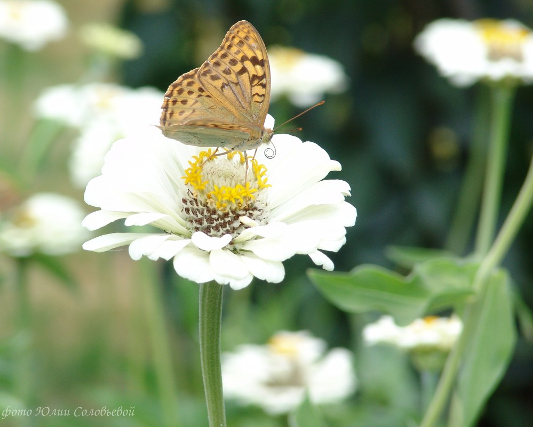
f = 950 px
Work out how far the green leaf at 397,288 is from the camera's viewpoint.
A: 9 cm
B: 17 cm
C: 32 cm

C

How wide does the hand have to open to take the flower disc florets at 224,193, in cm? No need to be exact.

3 cm.

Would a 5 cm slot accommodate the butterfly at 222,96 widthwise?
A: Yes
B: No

A

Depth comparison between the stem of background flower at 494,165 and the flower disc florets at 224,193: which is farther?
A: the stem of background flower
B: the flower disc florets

A

